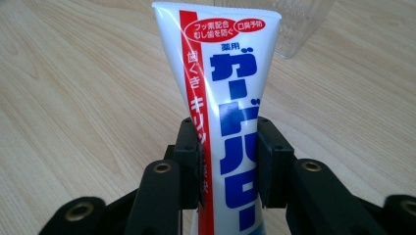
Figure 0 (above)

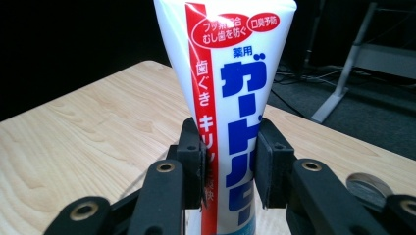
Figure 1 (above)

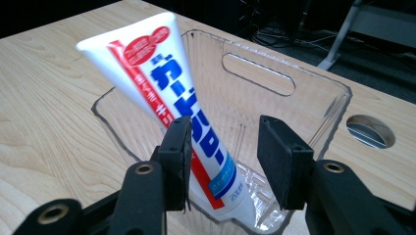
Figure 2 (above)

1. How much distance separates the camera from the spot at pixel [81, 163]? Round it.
8 inches.
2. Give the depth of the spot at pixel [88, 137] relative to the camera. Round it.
9 inches.
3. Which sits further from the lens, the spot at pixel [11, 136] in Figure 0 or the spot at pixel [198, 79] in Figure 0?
The spot at pixel [11, 136] in Figure 0.
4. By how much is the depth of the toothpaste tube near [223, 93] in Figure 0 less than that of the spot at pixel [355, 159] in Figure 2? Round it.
5 inches.
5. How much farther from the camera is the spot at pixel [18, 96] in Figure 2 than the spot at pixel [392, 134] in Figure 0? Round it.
4 inches.
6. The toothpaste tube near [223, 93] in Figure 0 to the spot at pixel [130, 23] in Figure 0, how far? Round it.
8 inches.
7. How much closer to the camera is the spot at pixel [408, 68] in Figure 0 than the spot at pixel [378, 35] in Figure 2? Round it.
40 inches.
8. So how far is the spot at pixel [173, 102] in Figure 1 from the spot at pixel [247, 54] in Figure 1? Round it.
14 inches.
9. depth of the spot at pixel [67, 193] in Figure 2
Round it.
7 inches.
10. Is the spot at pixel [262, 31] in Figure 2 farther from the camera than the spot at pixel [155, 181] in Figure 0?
Yes.
